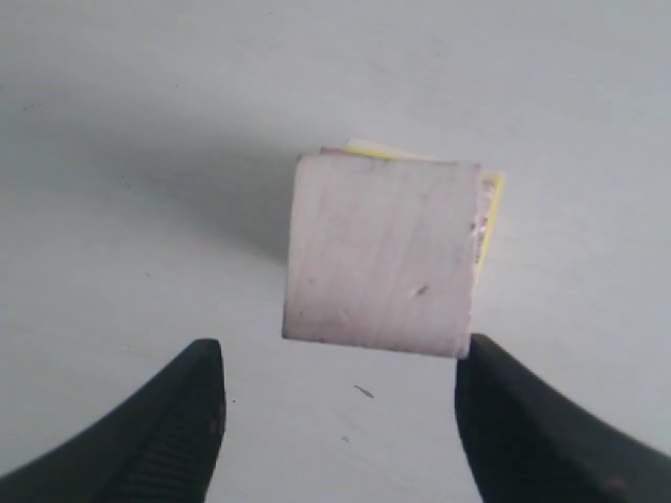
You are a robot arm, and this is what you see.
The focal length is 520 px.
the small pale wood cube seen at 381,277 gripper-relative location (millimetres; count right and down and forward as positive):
(8, -29, -8)
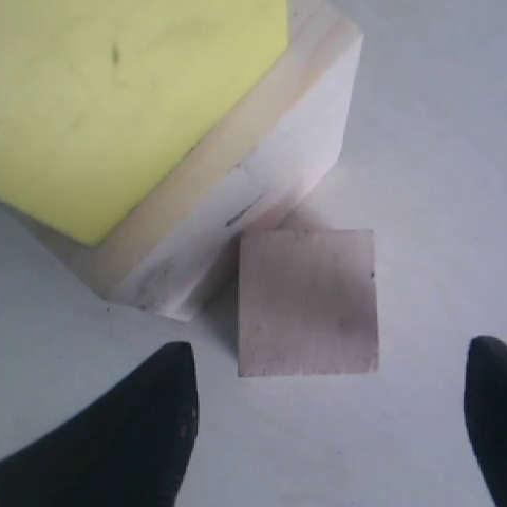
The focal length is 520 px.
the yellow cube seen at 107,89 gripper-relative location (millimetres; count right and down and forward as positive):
(-32, -67, -24)
